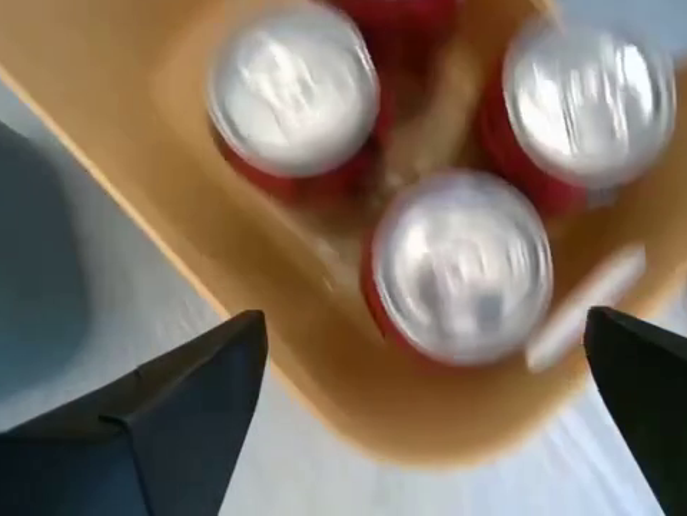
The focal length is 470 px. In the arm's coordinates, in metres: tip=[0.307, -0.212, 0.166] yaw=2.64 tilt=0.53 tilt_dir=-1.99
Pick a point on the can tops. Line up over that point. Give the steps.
Can tops: at (457, 265)
Where the gripper would land: (422, 336)
Gap right in the image ≈ 0.011 m
Gap up in the image ≈ 0.023 m
Image right, in the arm's axes = (cos(yaw), sin(yaw)) = (cos(2.64), sin(2.64)) = (-0.877, 0.481)
Image up, in the arm's axes = (-sin(yaw), cos(yaw)) = (-0.481, -0.877)
Move = gap right × image right + gap up × image up = 0.011 × (-0.877, 0.481) + 0.023 × (-0.481, -0.877) = (-0.021, -0.015) m
New position = tip + move = (0.307, -0.212) + (-0.021, -0.015) = (0.286, -0.227) m
Length of the move = √((-0.021)² + (-0.015)²) = 0.026 m
Lined up before the move (within 0.02 m)? 0.026 ≥ 0.02, so no
